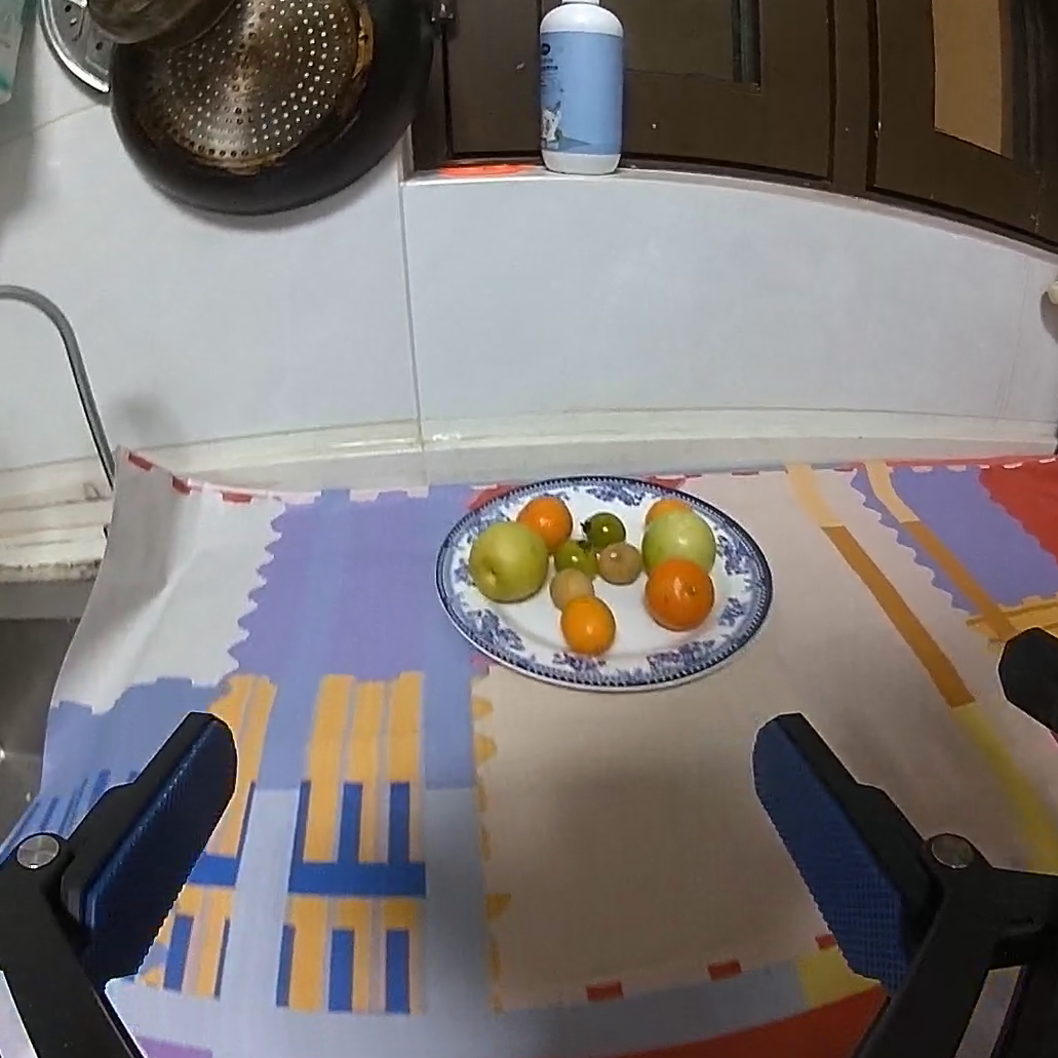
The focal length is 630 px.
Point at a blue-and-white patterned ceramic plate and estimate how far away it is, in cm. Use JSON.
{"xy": [521, 636], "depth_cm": 36.0}
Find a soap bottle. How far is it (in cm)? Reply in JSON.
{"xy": [579, 34], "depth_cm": 32.4}
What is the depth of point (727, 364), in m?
0.471
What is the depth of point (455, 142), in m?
0.421
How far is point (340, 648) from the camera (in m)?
0.368
